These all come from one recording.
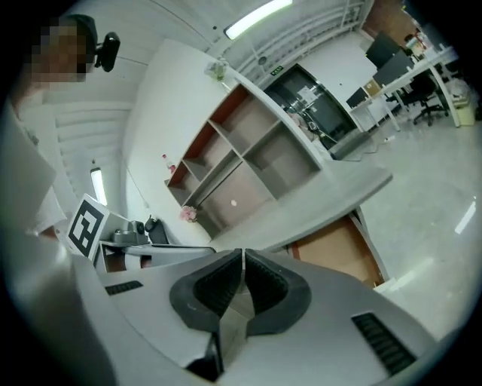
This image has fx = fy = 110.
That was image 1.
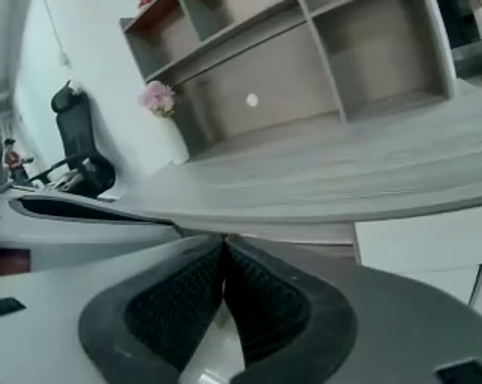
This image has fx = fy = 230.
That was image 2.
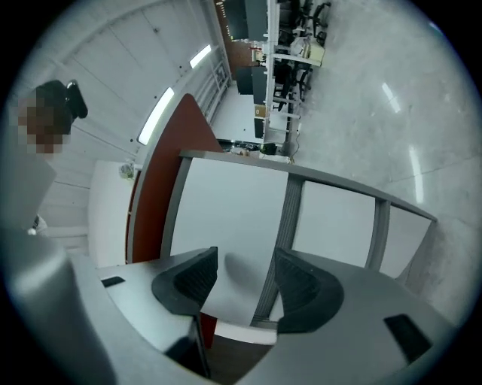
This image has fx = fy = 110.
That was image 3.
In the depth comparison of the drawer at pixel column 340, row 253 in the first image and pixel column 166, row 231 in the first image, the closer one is the drawer at pixel column 340, row 253 in the first image.
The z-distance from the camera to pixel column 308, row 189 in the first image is 37 centimeters.
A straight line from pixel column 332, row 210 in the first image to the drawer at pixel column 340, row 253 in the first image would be 14 centimeters long.
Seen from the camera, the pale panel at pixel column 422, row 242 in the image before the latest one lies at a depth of 29 centimeters.
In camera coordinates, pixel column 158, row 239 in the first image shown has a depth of 135 centimeters.
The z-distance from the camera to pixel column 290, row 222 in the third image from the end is 28 centimeters.
